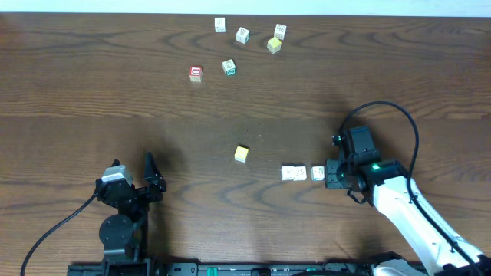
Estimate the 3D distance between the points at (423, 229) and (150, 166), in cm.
49.6
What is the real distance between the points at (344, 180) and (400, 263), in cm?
18.8
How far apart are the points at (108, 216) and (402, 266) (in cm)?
53.9
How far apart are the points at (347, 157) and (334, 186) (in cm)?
11.1
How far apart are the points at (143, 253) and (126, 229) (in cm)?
10.7
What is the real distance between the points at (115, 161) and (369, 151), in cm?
51.8
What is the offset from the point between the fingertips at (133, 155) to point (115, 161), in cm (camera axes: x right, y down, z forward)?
-3.6, 1.3, -1.0
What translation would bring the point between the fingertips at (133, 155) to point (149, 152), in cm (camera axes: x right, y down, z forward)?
3.7, -0.6, -1.5
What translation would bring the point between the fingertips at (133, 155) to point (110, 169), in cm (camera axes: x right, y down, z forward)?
-4.0, 2.7, -2.6
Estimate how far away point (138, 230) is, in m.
0.623
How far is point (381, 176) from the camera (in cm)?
58.9
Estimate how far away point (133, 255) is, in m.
0.617
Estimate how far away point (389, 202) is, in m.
0.557
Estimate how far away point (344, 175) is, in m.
0.731
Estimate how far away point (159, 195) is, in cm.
72.2
